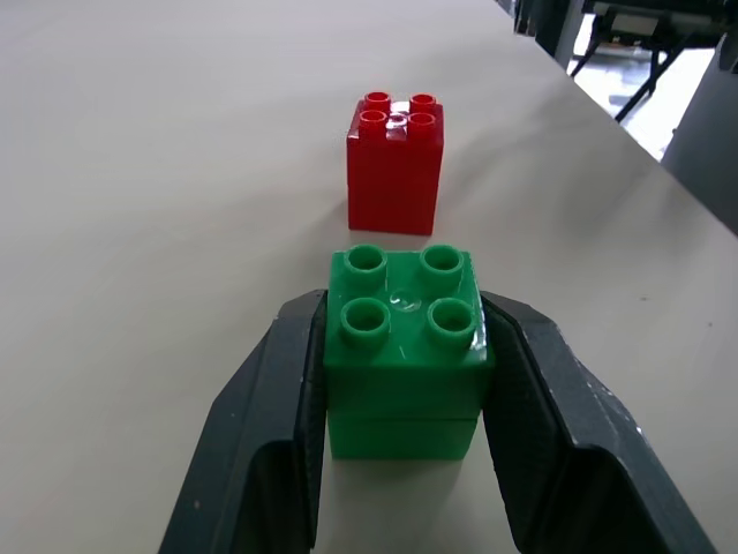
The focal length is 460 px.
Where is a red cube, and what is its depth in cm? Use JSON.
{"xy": [396, 137], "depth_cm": 15.1}
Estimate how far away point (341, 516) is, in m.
0.092
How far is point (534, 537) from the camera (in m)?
0.071
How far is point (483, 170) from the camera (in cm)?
20.5
